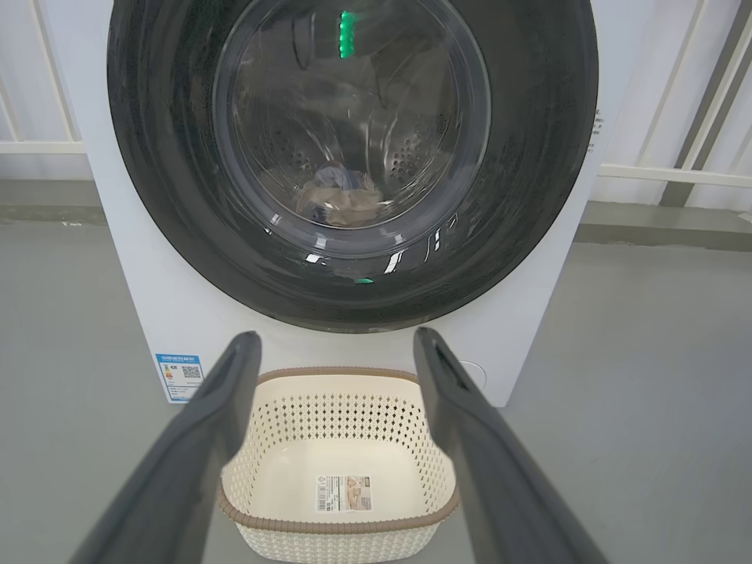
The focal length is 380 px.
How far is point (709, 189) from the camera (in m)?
1.21
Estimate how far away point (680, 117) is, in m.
1.15
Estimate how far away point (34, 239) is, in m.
1.09
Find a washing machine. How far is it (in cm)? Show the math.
Position in the image: (347, 146)
Endpoints: (102, 202), (585, 202)
Span in pixels = 585 − 102 = 483 px
Real span ≈ 55.7 cm
Depth = focal length × real span ÷ span in pixels = 380 × 55.7 ÷ 483 = 43.8 cm
